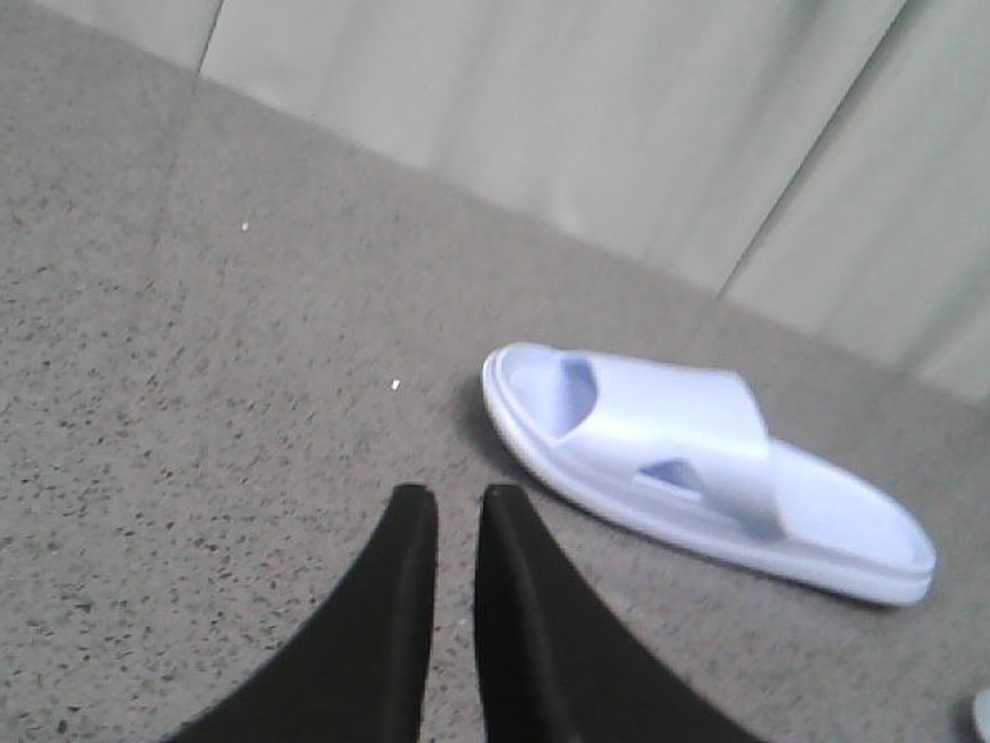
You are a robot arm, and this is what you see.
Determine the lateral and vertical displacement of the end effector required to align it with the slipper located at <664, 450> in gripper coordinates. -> right by 89 millimeters / down by 108 millimeters
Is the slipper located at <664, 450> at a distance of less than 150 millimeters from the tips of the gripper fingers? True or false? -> false
